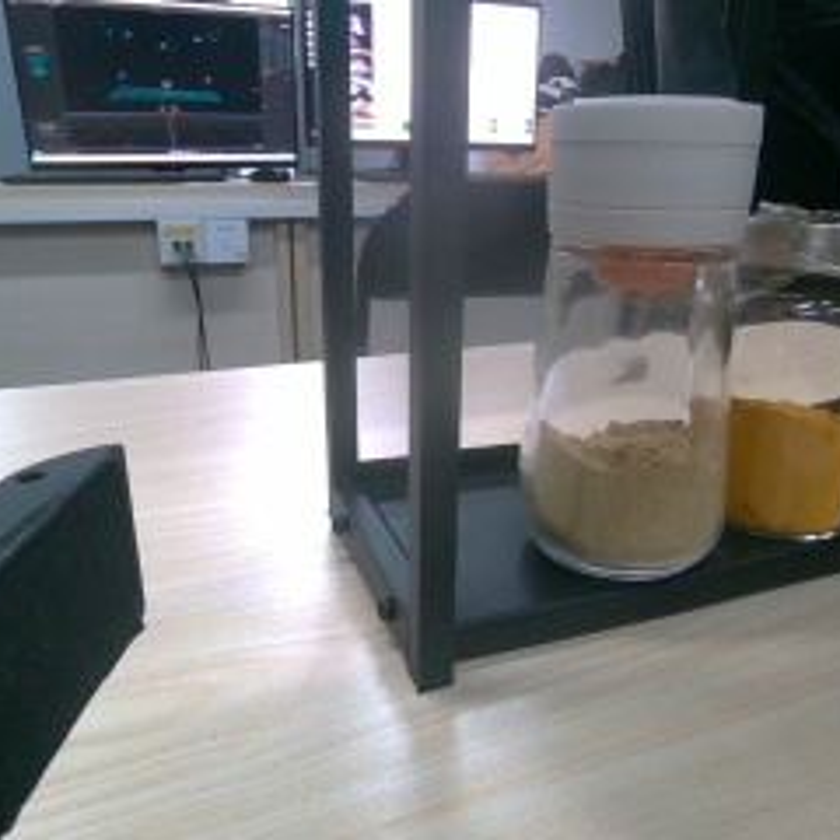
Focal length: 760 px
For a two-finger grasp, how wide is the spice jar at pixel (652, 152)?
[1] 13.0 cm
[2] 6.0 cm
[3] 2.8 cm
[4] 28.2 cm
[2] 6.0 cm
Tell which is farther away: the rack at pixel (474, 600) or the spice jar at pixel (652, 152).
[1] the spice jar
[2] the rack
[2] the rack
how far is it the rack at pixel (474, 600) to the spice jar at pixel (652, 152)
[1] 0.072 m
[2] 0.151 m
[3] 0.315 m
[2] 0.151 m
